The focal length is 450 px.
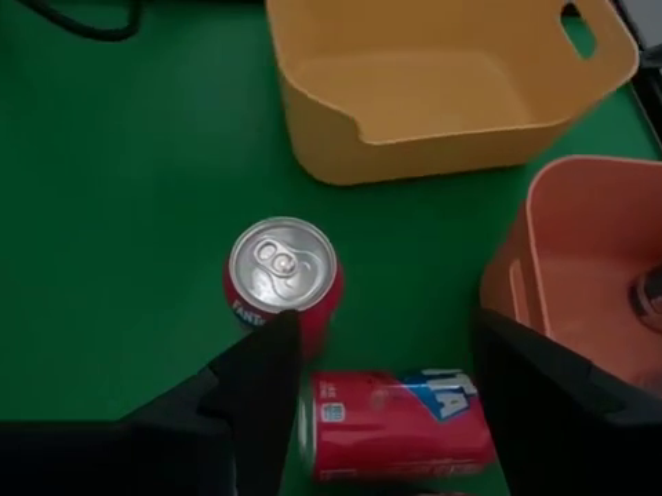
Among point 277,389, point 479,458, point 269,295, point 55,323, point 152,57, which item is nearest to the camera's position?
point 277,389

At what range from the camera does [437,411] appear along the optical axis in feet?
0.86

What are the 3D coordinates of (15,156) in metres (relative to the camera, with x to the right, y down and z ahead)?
(-0.268, -0.078, 0.380)

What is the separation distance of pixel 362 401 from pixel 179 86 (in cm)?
34.2

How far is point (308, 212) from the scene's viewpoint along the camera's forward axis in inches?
15.14

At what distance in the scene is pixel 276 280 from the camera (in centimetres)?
22.9

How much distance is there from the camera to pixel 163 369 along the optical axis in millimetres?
316

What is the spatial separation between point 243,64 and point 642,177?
363 millimetres

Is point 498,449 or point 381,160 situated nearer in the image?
point 498,449

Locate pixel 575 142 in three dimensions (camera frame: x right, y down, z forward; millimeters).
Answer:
(251, -108, 454)

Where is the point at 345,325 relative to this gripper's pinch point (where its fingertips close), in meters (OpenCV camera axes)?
(0.000, 0.041, 0.236)

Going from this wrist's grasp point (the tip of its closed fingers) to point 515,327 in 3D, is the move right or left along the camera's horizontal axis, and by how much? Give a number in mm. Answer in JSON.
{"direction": "right", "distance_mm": 27}

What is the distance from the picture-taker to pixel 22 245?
0.35 meters

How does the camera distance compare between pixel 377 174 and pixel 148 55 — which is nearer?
pixel 377 174

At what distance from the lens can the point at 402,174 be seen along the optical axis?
0.38 meters

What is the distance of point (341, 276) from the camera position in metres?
0.24

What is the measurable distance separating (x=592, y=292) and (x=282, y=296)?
11.32 inches

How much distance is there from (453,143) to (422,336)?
5.99 inches

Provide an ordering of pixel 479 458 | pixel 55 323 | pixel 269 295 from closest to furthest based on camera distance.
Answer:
pixel 269 295, pixel 479 458, pixel 55 323

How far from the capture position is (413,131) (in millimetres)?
436

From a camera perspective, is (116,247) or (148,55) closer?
(116,247)

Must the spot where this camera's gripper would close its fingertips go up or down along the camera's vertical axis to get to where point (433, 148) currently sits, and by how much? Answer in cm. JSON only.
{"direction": "up", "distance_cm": 9.7}

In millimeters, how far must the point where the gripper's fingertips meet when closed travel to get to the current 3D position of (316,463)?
178

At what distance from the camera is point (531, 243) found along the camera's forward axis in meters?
0.25

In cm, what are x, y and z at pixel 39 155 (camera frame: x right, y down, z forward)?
(-25.0, -8.0, 38.2)

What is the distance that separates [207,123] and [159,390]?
0.24 meters

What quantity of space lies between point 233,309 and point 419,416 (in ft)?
0.41
